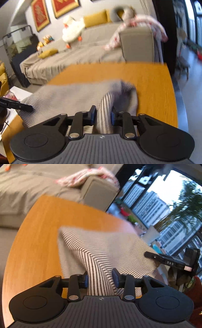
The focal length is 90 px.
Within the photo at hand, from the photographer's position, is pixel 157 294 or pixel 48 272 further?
pixel 48 272

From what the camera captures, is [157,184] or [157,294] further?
[157,184]

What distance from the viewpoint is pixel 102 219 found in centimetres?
38.7

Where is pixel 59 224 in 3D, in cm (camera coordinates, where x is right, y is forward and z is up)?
(-11.7, 24.1, 6.6)

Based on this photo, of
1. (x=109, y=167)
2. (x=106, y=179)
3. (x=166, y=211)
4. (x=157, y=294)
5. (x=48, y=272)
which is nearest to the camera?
(x=157, y=294)

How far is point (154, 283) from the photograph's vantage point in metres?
0.080

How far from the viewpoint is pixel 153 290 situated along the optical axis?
6.4cm

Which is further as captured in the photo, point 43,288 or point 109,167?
point 109,167

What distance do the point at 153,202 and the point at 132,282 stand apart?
283.6cm

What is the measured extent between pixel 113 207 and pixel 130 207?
0.671 meters

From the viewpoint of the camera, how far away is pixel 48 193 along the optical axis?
0.492 m

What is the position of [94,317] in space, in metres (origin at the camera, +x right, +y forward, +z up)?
(-0.004, 0.043, -0.040)

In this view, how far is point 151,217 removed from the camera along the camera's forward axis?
227.7 centimetres

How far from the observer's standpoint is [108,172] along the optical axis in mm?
754

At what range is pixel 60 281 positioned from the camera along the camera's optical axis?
0.084 metres

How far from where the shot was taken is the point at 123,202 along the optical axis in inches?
121.50

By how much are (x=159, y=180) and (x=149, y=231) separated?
170.0 cm

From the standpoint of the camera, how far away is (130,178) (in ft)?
3.290

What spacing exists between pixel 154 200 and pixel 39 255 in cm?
287.4

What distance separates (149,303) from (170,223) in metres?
2.040

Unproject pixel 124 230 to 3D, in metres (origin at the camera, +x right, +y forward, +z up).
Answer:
(0.108, 0.436, 0.081)

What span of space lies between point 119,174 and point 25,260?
124.1 centimetres

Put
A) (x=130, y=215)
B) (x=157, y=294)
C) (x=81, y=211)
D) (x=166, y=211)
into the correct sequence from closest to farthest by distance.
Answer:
(x=157, y=294) < (x=81, y=211) < (x=166, y=211) < (x=130, y=215)
